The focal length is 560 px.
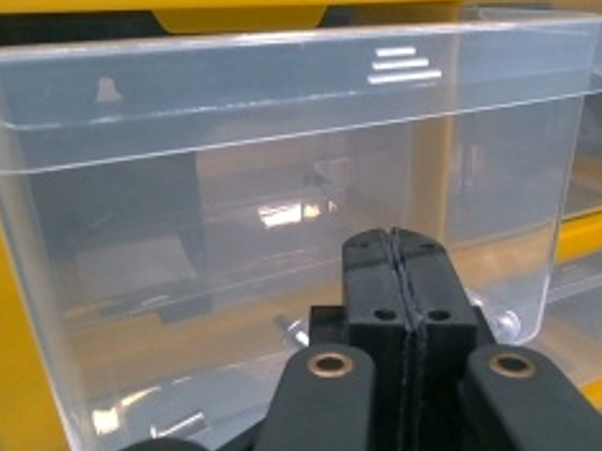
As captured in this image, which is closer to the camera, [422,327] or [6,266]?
[422,327]

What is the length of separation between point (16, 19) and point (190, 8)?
0.034m

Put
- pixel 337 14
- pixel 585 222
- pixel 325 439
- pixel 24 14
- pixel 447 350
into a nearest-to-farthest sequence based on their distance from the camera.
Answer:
pixel 325 439
pixel 447 350
pixel 24 14
pixel 337 14
pixel 585 222

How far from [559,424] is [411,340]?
0.084 feet

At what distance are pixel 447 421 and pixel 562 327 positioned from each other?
177mm

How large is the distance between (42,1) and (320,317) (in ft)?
0.256

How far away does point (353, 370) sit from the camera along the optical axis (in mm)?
72

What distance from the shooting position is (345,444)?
58mm

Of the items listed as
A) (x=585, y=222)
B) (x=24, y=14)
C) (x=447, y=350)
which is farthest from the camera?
(x=585, y=222)

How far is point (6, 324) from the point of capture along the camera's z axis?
124mm

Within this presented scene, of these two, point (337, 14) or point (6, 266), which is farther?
point (337, 14)

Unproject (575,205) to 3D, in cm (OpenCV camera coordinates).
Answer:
(10.8, -0.8, 21.1)

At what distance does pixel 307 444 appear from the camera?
5.9 cm

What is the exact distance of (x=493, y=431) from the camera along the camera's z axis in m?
0.065

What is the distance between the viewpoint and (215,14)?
0.418 feet

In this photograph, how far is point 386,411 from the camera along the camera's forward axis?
8.4cm

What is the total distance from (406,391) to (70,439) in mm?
87

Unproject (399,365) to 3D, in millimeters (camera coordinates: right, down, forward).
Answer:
(15, 21, 83)

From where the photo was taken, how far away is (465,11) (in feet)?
0.486

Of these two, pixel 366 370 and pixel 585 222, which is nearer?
pixel 366 370

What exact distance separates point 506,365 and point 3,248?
9.9cm

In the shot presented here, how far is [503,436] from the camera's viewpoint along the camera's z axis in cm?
6.1

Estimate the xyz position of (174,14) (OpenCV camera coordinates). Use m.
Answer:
(-0.027, -0.046, 0.124)
